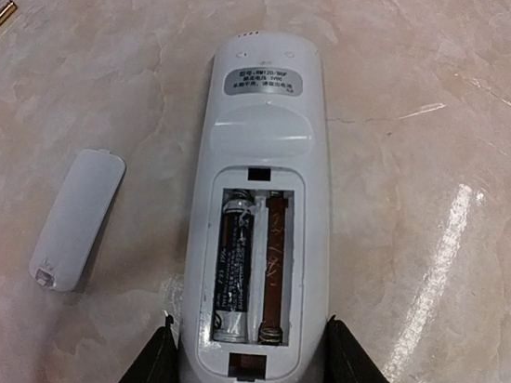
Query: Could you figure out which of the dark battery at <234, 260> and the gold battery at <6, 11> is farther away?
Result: gold battery
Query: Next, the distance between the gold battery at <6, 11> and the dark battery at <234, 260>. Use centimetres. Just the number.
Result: 27.4
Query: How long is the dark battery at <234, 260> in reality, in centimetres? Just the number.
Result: 4.5
